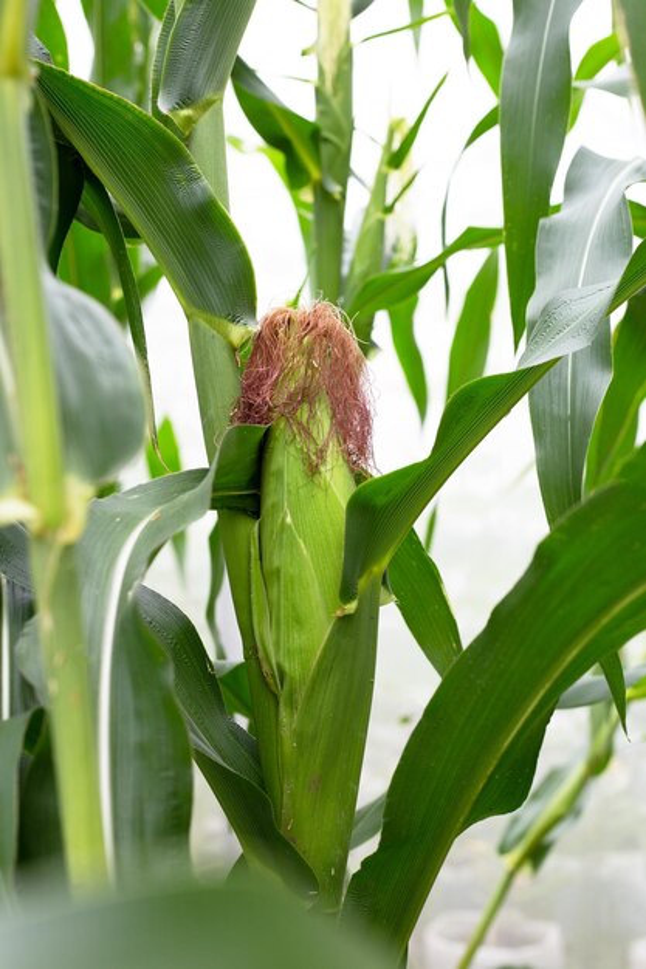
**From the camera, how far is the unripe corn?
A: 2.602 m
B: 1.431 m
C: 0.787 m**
C

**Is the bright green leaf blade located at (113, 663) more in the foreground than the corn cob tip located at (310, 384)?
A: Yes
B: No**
A

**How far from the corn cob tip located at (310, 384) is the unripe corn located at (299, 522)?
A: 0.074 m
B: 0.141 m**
A

